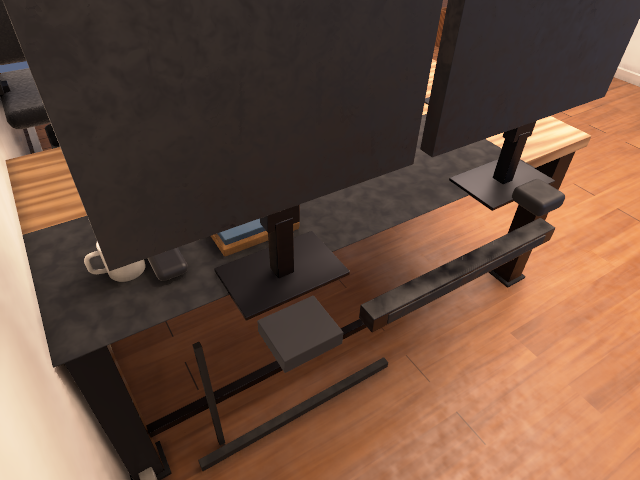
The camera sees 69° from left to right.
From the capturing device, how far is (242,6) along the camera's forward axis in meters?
0.700

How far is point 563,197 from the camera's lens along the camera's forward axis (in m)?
1.338

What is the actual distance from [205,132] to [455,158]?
101.1cm

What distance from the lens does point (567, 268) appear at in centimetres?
224.5

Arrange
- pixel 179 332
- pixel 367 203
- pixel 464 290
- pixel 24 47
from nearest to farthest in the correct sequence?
pixel 24 47 → pixel 367 203 → pixel 179 332 → pixel 464 290

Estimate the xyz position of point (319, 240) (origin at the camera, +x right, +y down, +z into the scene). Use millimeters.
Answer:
(-1, 1, 1223)

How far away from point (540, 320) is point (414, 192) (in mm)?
1012

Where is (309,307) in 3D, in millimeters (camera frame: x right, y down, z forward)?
(-23, 147, 1015)

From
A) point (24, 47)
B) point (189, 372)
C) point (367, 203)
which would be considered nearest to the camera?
point (24, 47)

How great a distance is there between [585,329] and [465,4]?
5.168 ft

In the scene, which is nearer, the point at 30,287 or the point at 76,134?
the point at 76,134

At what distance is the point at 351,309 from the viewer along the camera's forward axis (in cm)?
202.4

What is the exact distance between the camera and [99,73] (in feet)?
2.127

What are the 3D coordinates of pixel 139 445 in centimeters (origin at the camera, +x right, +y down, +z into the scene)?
(-51.7, 58.8, 133.8)

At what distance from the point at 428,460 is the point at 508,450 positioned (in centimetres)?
28.0

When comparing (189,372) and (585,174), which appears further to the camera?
(585,174)

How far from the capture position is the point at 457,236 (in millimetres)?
2404

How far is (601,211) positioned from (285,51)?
7.981 ft

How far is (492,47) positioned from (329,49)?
17.49 inches

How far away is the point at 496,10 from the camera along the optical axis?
3.246 feet

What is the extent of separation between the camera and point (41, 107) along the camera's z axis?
7.065 feet

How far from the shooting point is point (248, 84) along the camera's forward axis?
2.558 feet

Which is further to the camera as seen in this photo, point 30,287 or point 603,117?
point 603,117
